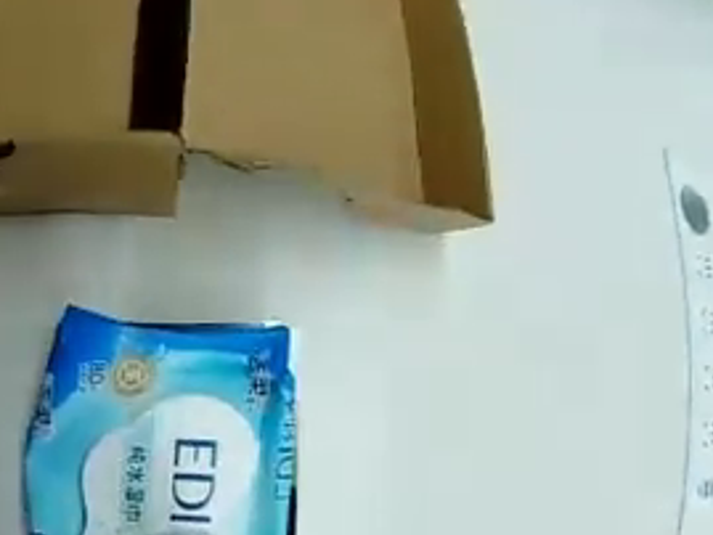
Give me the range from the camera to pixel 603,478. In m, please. roughly 0.325 meters
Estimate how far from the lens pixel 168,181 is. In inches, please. roughly 8.8 inches
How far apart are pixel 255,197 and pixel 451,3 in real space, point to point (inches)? roughly 6.8 inches
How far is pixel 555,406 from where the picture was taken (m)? roughly 0.321 meters
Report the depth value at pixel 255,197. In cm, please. roughly 28.8 centimeters
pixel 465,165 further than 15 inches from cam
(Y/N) N
